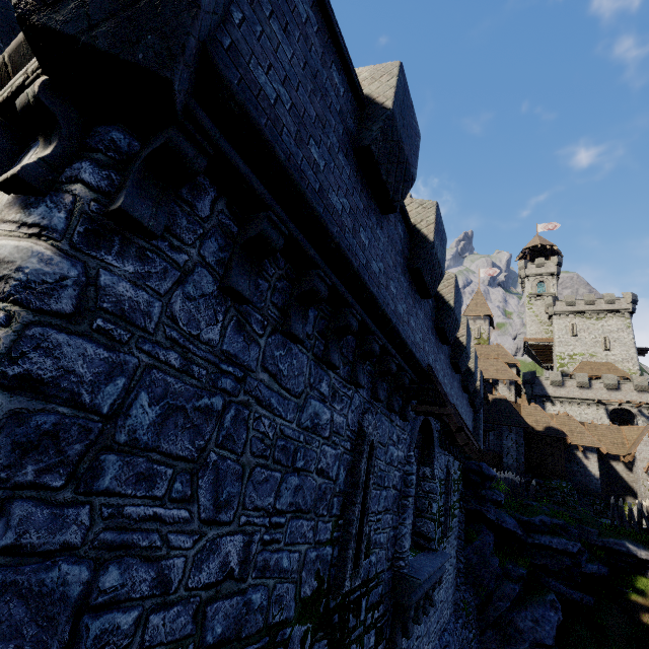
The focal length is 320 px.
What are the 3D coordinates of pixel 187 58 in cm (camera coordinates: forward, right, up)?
(212, -90, 174)

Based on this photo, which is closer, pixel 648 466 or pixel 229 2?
pixel 229 2

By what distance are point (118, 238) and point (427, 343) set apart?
7568mm

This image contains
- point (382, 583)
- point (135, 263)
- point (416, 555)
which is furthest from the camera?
point (416, 555)

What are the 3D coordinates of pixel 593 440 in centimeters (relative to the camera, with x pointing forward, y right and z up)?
(3081, 2556, -1103)

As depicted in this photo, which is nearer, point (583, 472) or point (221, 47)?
point (221, 47)

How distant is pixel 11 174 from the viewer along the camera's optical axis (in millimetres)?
2025

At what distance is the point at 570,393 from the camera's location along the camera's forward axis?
4522 centimetres

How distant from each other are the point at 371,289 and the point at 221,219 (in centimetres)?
262

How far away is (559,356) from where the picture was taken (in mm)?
52469

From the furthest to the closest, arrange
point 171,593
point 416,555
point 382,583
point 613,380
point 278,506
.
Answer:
point 613,380, point 416,555, point 382,583, point 278,506, point 171,593

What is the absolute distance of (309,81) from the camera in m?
3.63

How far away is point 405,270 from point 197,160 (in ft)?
16.7

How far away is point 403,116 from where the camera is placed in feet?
16.4

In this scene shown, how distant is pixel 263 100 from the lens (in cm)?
293

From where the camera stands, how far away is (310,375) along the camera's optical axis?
4.28 metres

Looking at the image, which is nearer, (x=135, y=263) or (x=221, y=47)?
(x=135, y=263)

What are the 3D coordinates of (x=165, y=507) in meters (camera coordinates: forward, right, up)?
(2.47, -1.21, -1.39)

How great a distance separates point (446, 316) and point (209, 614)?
8.28 meters

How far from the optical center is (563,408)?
4522 cm

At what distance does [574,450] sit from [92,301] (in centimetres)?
4064

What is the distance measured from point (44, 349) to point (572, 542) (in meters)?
26.6

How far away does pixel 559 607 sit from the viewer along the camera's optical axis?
16406 millimetres
